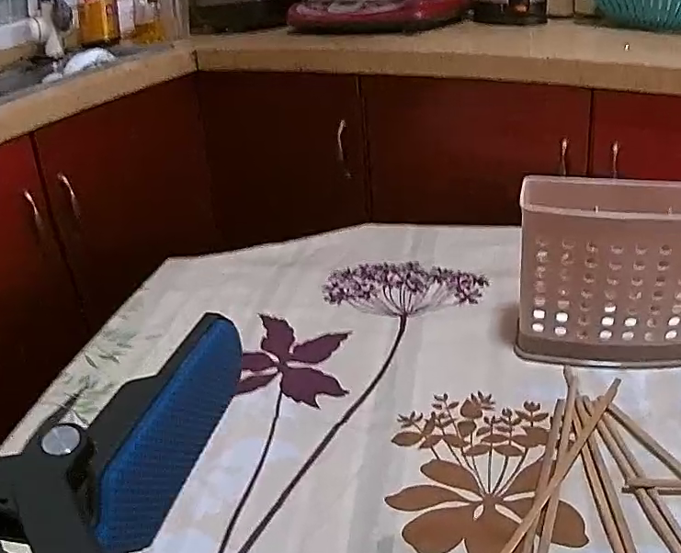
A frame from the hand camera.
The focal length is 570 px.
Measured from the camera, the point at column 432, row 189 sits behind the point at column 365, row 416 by 44.1 cm.
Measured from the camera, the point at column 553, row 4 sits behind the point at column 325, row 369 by 54.2 cm.
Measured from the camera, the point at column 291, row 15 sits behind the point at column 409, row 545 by 64.9 cm.
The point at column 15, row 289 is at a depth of 75.3 cm.
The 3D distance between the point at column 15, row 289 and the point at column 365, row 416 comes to 60.5 cm.
